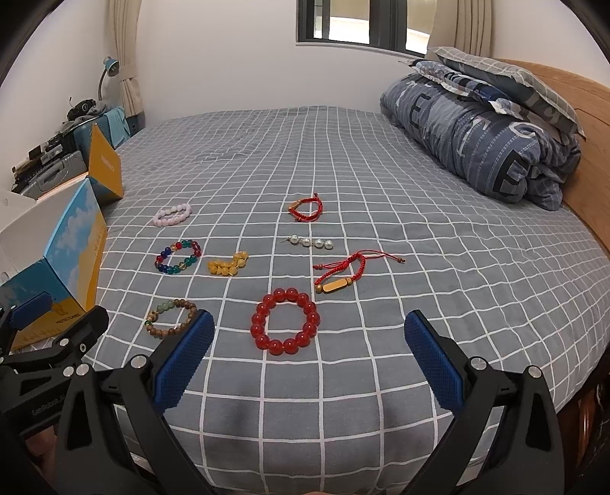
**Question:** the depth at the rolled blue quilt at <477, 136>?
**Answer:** Roughly 18.0 inches.

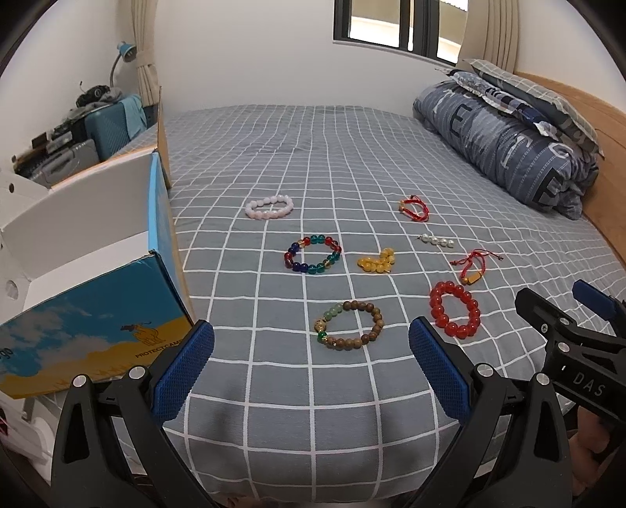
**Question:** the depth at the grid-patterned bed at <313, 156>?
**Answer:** Roughly 24.5 inches.

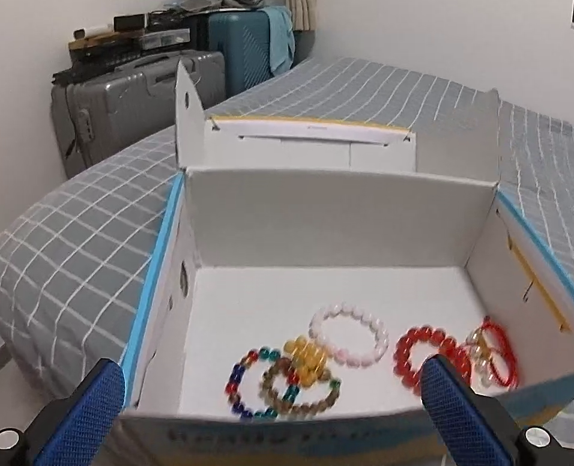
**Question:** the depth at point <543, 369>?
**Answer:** Roughly 10.5 inches.

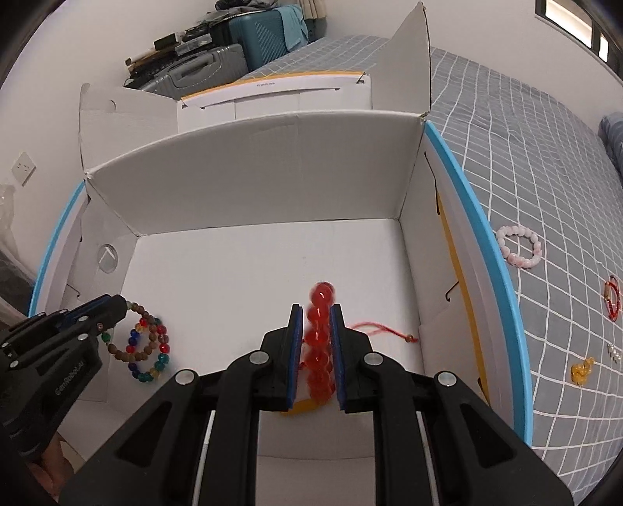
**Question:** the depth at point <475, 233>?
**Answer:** Roughly 3.9 inches.

